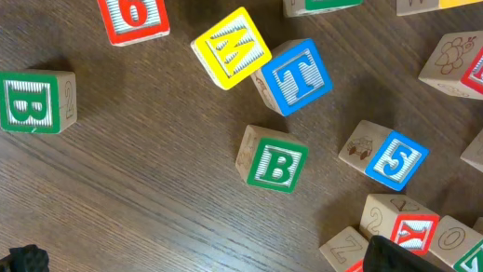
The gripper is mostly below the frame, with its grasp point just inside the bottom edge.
* **lateral correction for the green block located at 35,91:** left
* **finger alignment to the blue-topped block located at 292,79:** right 51 mm, up 37 mm
* **forward gap from the fingertips along the tool axis to the blue-topped block located at 292,79:** 89 mm
* **remaining fingertip advance to the green block located at 35,91:** 77 mm
* **the yellow block located at 232,51 alignment move from the gripper's centerline:** right 19 mm, up 51 mm
* **camera depth of the yellow block located at 232,51:** 152 mm
